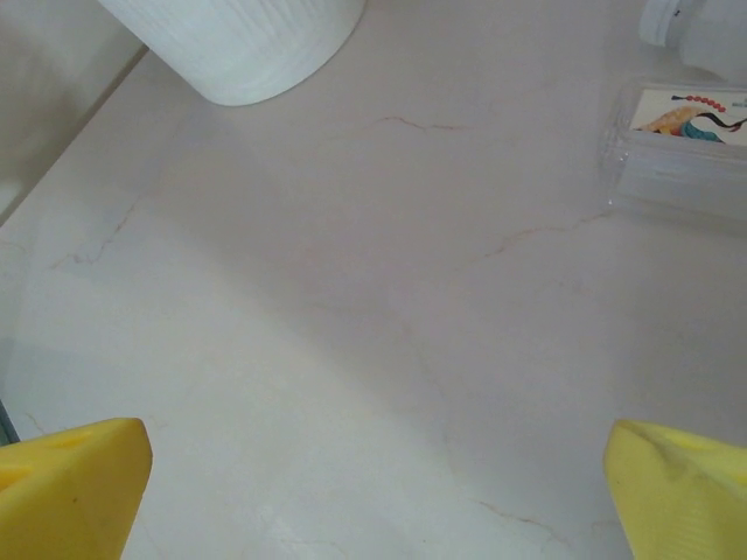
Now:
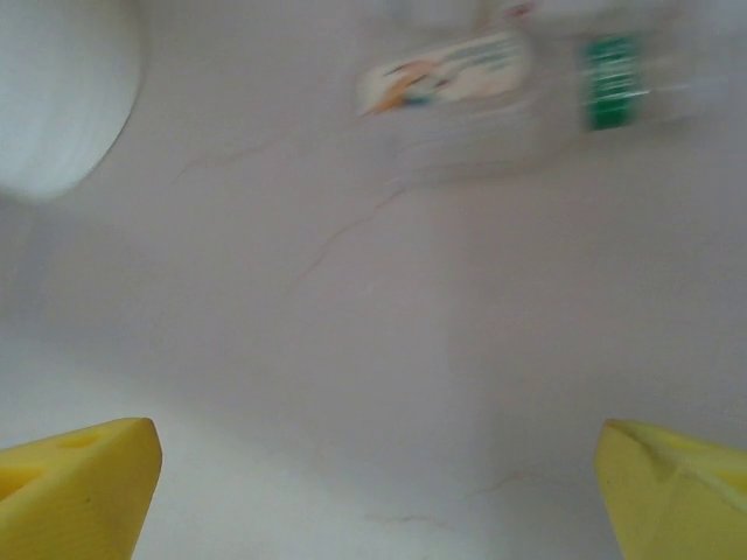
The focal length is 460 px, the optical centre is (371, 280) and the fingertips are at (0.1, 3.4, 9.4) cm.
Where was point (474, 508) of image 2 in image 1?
[601, 535]
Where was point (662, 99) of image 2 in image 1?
out of view
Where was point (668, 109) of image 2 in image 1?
out of view
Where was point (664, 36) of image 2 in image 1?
out of view
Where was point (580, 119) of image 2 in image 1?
out of view
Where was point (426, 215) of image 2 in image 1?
[633, 244]
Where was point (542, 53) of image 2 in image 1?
out of view
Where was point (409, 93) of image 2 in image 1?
[689, 124]
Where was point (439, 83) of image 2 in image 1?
[725, 124]
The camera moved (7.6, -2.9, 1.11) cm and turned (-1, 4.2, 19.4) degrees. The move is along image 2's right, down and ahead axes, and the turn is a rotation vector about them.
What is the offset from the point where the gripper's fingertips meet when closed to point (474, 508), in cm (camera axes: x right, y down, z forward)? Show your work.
Same point in image 1: (601, 535)
Lens distortion: small
With the camera's turn undone = (601, 535) rotated by (1, -4.2, -19.4) degrees = (625, 434)
Shift in x = 625 - 474 = 151 px
Pixels from centre = 625 - 371 = 254 px
Depth = (focal length · move right - pixels from centre · move ahead) / shift = (460 · 7.6 - 254 · 1.11) / 151 = (3496 - 281.94) / 151 = 3214.06 / 151 = 21.3 cm
Right of the camera = (x - centre x) · depth / focal length = (474 - 371) · 21.3 / 460 = 4.8 cm
Down from the camera = (y - centre y) · depth / focal length = (508 - 280) · 21.3 / 460 = 10.6 cm
From the fingertips = (right, down, depth) - fingertips = (4.8, 10.6, 21.3) - (0.1, 3.4, 9.4) = (4.7, 7.2, 11.9) cm
Between the fingers? no
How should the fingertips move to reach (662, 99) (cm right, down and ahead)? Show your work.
Same point in image 1: out of view, so can't triangulate
Depth by eye ≈ 19.0 cm
Right of the camera ≈ 12.2 cm
Down from the camera ≈ -7.6 cm
From the fingertips = (right, down, depth) - fingertips = (12.2, -7.6, 19.0) - (0.1, 3.4, 9.4) = (12.1, -11.0, 9.6) cm
Between the fingers? no
